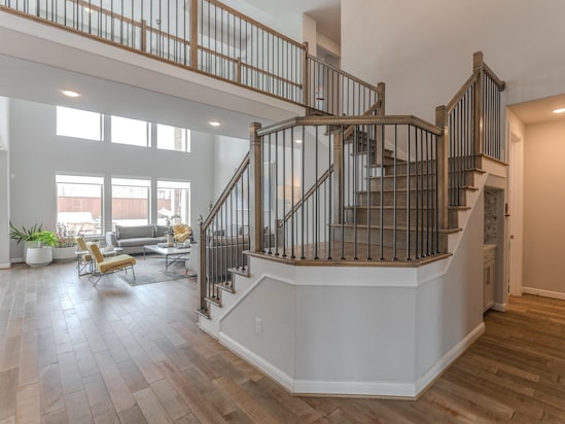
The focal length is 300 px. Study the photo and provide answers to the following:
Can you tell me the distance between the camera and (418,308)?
2.03 metres

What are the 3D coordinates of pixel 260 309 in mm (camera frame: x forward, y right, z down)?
(2395, -166, 768)

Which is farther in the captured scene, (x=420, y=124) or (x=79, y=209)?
(x=79, y=209)

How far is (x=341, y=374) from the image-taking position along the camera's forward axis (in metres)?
2.08

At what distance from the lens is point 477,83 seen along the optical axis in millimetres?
2981

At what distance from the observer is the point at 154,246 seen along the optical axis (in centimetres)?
701

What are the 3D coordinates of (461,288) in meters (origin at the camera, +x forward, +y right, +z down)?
(2.61, 1.59, 0.68)

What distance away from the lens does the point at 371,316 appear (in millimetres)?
2039

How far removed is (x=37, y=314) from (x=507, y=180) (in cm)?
602

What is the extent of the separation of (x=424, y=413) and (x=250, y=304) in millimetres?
1426

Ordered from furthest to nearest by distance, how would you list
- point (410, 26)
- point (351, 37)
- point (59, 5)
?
point (59, 5) → point (351, 37) → point (410, 26)

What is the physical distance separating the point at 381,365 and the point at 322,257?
0.84 meters

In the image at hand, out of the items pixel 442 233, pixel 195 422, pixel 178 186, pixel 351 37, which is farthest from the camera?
pixel 178 186

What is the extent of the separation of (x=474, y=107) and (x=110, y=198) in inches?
354

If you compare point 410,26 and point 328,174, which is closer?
point 328,174

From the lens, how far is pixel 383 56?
4824mm

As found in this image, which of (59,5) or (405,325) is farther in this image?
(59,5)

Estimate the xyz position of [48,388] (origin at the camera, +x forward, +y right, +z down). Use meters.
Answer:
(2.26, -1.68, 1.28)

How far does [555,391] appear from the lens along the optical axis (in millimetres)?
2059

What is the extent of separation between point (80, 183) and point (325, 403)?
8.88 m

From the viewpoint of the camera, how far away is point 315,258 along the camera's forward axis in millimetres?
2119

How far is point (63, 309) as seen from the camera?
399 centimetres

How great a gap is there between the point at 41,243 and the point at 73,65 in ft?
18.8
